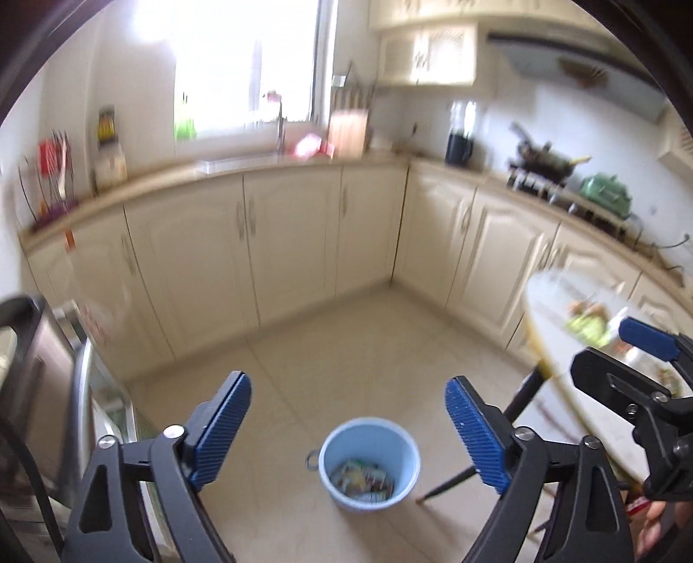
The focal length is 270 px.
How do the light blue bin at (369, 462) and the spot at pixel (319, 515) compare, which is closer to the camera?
The spot at pixel (319, 515) is nearer.
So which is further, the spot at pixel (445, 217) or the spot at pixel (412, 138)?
The spot at pixel (412, 138) lies farther out.
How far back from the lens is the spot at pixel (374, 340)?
136.1 cm or so.
